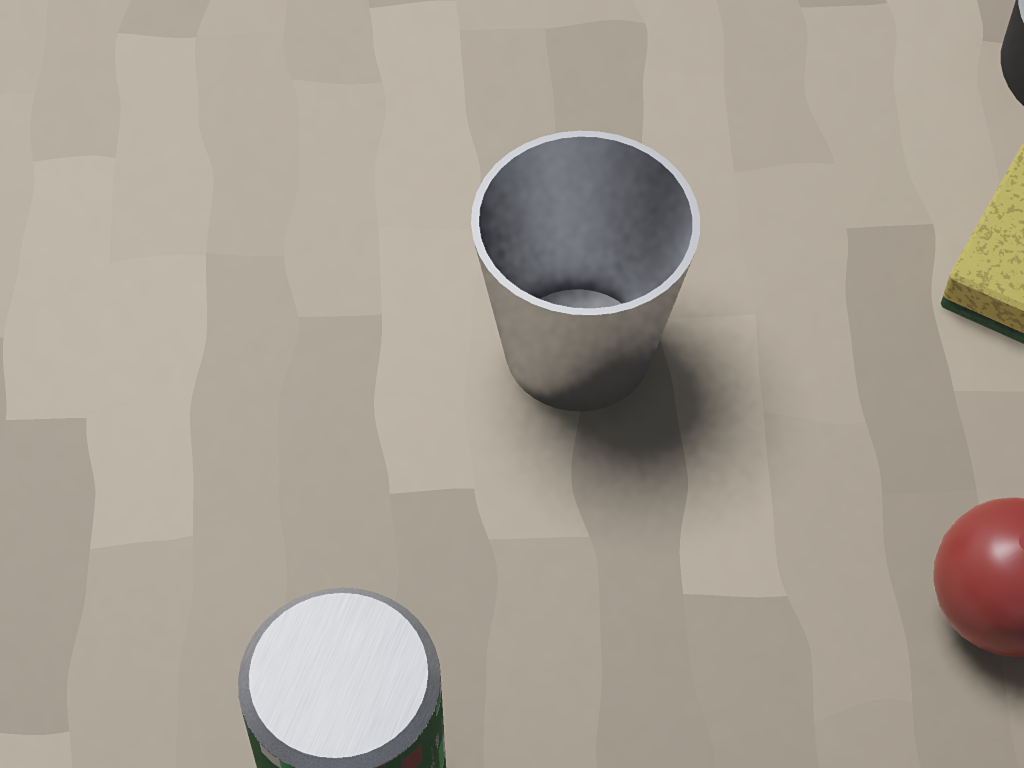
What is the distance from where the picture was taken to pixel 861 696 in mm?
794

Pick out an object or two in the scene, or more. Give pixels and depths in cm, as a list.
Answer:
- cup (583,254): 87.4 cm

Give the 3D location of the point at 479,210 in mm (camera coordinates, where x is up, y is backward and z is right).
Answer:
(68, -803, -13)

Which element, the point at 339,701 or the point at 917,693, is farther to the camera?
the point at 917,693

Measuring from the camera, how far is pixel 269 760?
2.178 feet

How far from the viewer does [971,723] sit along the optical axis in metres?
0.788

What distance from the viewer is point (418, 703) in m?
0.660

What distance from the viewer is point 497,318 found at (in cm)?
82.9

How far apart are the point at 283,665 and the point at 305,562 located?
0.158 m

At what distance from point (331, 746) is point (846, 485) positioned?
283 mm

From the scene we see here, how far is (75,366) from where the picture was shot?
87.2 centimetres

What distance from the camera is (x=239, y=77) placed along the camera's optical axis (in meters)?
0.958

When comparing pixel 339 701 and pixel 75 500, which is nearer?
pixel 339 701

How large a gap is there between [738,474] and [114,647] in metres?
0.261

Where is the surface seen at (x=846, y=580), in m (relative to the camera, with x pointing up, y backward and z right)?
(-0.079, -0.820, 0.134)

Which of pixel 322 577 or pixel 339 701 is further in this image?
pixel 322 577

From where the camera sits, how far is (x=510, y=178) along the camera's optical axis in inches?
32.39

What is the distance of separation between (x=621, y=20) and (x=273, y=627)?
417 mm
